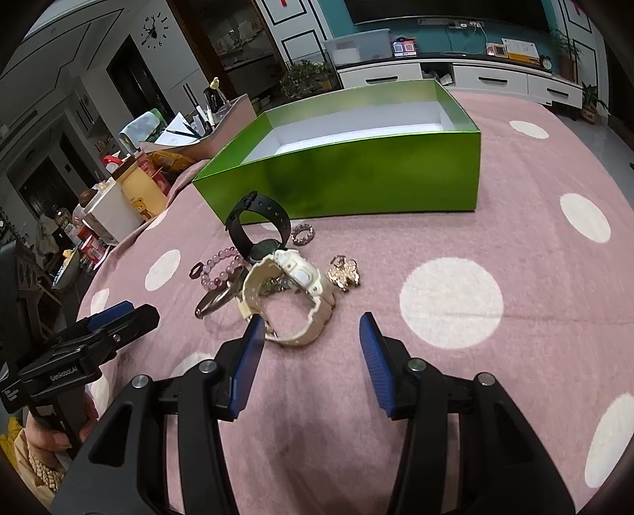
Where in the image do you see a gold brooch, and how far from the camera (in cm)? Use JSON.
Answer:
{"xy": [344, 273], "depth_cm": 16.8}

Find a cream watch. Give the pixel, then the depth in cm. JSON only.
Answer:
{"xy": [293, 301], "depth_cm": 18.2}

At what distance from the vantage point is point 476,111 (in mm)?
290

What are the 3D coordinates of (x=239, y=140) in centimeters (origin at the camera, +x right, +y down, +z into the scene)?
(-10.2, -16.3, 30.2)

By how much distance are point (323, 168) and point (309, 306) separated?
10.8 centimetres

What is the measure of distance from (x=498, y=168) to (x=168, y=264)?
1.374 feet

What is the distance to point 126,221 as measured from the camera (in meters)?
0.419

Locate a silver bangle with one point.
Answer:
(216,299)

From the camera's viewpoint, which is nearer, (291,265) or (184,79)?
(291,265)

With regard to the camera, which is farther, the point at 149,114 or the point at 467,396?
the point at 149,114

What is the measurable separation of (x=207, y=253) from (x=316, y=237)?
13.4 cm

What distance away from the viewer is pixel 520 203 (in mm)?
160

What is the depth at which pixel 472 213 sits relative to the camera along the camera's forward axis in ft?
0.573

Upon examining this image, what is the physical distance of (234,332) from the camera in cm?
18.1

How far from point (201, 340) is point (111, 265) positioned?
0.350 meters

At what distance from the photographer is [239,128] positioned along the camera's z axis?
509 millimetres

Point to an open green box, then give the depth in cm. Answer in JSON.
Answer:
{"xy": [357, 174], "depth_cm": 18.3}

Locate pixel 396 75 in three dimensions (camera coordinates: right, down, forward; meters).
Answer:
(0.579, -1.271, 1.288)

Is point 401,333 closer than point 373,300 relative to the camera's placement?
Yes

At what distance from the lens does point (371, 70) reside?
1.312m

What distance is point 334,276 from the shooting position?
169mm

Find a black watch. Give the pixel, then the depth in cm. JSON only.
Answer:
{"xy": [258, 226], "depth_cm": 26.3}

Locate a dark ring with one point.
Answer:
[194,271]
